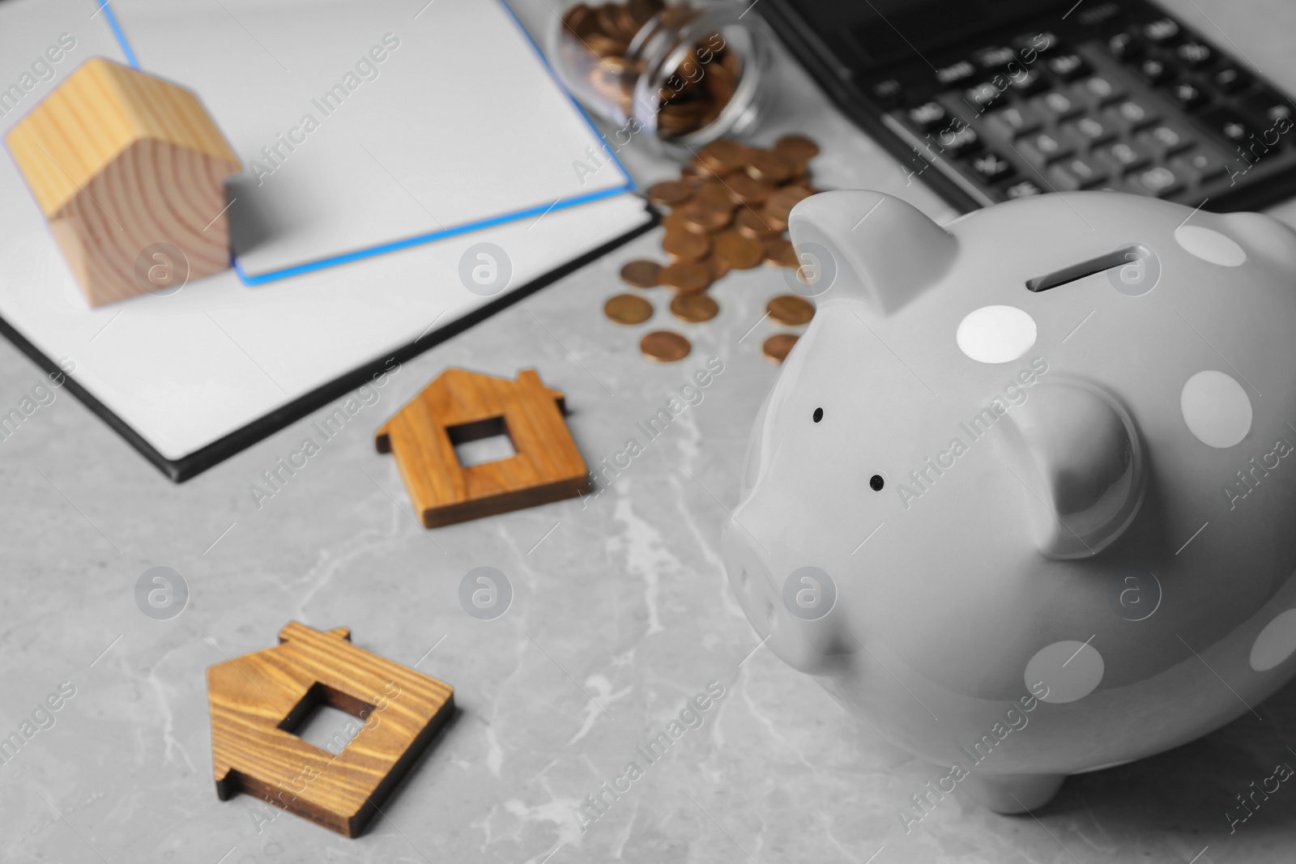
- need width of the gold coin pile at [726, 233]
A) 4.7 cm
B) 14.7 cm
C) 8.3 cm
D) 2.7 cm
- C
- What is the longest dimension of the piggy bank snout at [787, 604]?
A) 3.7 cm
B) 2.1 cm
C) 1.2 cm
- A
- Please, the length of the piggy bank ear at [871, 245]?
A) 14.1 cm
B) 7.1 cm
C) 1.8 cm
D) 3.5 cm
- D
